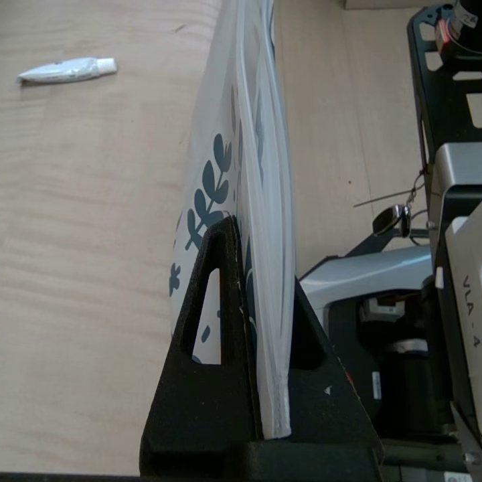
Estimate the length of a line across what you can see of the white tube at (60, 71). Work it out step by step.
True span ~ 7.4 cm
Edge pixels: (18, 78), (116, 64)
Span in pixels = sqrt((116 - 18)**2 + (78 - 64)**2) = 99 px
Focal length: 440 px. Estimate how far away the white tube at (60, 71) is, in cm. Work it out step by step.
Depth = focal length * true span / span in pixels = 440 * 7.4 / 99 = 32.9 cm
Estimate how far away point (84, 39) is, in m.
0.341
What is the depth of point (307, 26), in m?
1.423
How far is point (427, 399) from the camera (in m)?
0.702
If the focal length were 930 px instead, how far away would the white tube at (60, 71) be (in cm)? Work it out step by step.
Depth = focal length * true span / span in pixels = 930 * 7.4 / 99 = 69.5 cm
